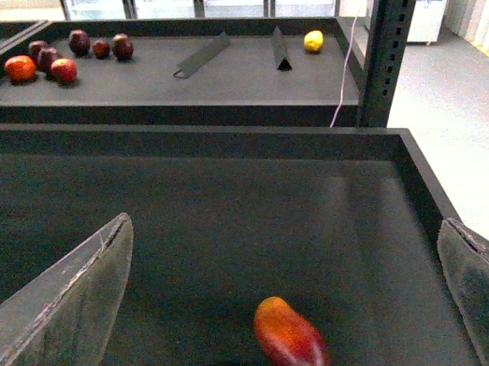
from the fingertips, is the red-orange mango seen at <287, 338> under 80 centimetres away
Yes
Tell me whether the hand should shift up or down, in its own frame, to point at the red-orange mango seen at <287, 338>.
Down
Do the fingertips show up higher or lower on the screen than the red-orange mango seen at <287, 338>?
Higher
